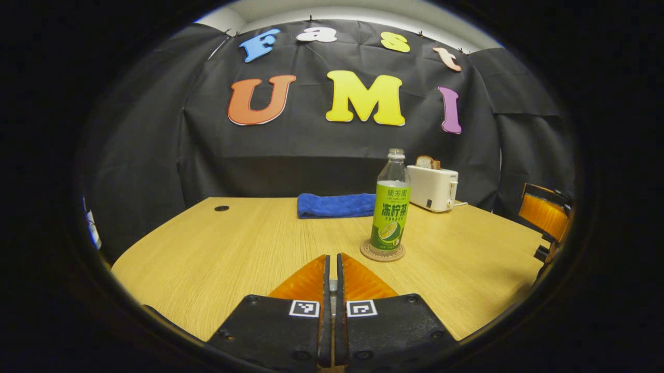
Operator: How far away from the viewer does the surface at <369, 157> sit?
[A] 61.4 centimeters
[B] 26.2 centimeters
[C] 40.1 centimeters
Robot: [A] 61.4 centimeters
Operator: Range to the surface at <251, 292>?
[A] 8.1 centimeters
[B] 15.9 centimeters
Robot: [B] 15.9 centimeters
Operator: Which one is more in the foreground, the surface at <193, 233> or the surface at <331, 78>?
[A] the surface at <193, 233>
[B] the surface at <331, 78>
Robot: [A] the surface at <193, 233>
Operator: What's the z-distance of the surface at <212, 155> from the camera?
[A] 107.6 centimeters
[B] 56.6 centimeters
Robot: [B] 56.6 centimeters
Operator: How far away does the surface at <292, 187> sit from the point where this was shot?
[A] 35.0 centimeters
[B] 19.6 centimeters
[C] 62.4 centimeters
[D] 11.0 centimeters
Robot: [C] 62.4 centimeters
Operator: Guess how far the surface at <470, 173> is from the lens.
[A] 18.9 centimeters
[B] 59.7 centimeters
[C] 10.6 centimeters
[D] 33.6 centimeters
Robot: [B] 59.7 centimeters
